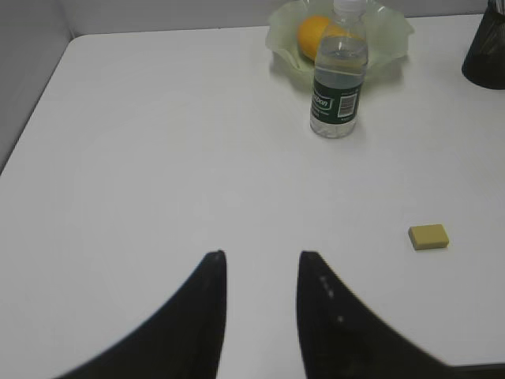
**Question:** If this photo were rotated 90 degrees counterclockwise, would the yellow eraser be below or above the bottle at (342, 51)?
**Answer:** above

**Question:** Trading the positions of the bottle at (342, 51) and the yellow eraser, which of them, the yellow eraser or the bottle at (342, 51), moves to the right?
**Answer:** the bottle

